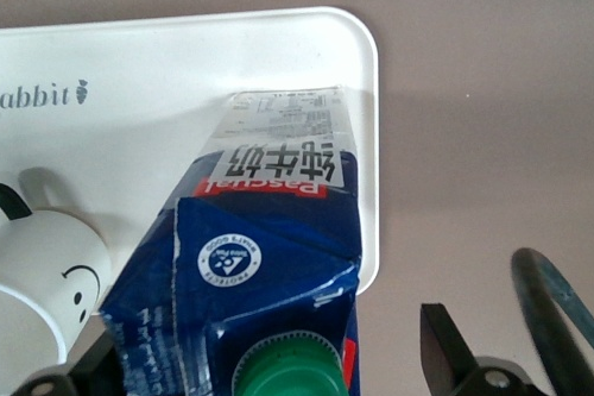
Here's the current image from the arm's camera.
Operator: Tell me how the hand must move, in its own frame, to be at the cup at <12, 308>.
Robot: 200 mm left; 73 mm down; 150 mm forward.
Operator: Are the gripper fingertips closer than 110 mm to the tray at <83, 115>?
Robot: No.
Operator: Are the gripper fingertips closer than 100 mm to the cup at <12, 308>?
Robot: No.
